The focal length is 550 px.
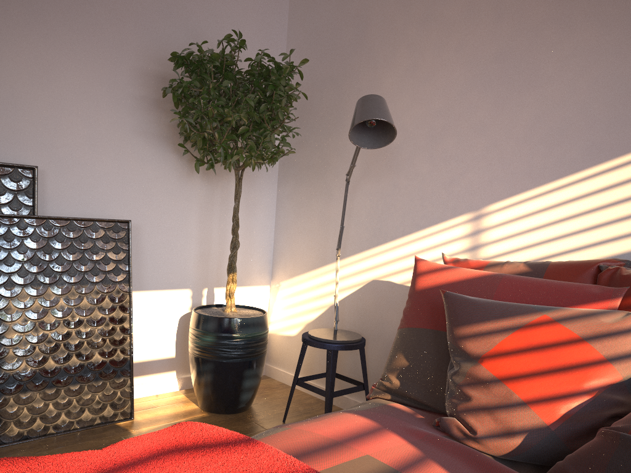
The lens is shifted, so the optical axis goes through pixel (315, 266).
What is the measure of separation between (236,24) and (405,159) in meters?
1.37

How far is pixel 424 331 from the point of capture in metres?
1.90

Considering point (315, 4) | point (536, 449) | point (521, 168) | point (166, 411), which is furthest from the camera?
point (315, 4)

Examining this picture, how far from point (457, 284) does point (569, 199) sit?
2.22 feet

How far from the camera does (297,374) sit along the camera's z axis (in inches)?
112

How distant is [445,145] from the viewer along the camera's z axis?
2652mm

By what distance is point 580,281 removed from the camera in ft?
6.42

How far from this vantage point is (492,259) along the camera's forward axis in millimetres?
2477

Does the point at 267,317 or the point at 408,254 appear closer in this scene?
the point at 408,254

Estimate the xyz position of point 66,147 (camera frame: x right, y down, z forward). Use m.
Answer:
(-1.23, -0.59, 2.70)

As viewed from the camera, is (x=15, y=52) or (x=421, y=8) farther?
(x=421, y=8)

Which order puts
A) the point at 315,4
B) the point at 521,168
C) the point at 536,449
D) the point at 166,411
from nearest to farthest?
1. the point at 536,449
2. the point at 521,168
3. the point at 166,411
4. the point at 315,4

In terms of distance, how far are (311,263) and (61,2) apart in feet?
6.19

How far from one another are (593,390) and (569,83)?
135 cm

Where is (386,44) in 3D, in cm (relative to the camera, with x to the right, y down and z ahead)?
(38, -119, 292)

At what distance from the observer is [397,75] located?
287cm

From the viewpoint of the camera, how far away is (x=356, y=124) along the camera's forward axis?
2.14 m

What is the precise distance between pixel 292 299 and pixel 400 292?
882 millimetres

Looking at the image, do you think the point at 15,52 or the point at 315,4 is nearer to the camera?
the point at 15,52

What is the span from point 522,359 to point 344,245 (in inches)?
68.2

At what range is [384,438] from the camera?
140 cm

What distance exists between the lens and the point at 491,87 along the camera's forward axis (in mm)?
2471

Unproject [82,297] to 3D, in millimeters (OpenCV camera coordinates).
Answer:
(-1124, 148, 2636)
